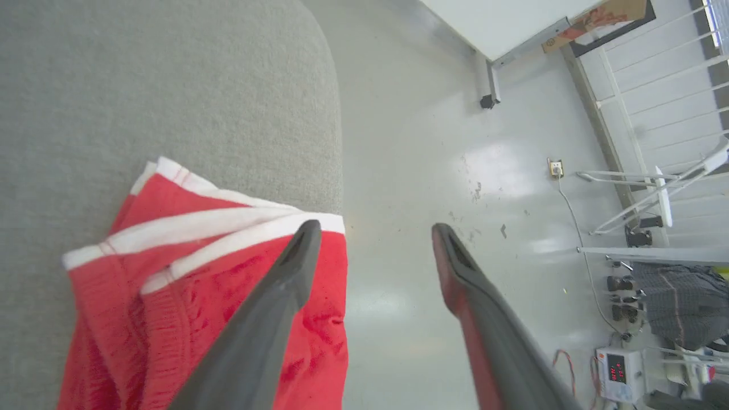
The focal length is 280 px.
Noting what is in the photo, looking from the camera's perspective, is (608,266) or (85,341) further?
(608,266)

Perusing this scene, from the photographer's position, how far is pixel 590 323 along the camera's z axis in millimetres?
1487

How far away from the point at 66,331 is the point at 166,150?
104mm

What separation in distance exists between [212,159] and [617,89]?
328.1cm

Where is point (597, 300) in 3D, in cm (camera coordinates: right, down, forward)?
(136.5, 56.8, 161.0)

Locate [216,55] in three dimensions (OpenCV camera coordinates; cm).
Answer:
(-10.7, -10.8, 20.2)

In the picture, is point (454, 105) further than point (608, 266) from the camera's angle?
No

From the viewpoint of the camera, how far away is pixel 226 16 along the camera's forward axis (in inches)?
8.44

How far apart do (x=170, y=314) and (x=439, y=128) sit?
3.246 ft

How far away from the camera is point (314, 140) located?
9.85 inches

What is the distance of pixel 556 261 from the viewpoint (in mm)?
1381

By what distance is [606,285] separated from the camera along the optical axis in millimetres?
1749

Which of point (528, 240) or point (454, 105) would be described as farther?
point (528, 240)

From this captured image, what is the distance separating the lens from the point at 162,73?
17.5 centimetres

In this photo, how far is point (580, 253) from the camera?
1.59 meters

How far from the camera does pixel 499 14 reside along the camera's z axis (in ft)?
2.84

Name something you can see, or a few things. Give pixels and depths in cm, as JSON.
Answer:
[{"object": "small meter", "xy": [615, 367], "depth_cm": 143.7}, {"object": "garment", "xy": [165, 285], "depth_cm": 15.0}]

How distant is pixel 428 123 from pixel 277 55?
79.8cm
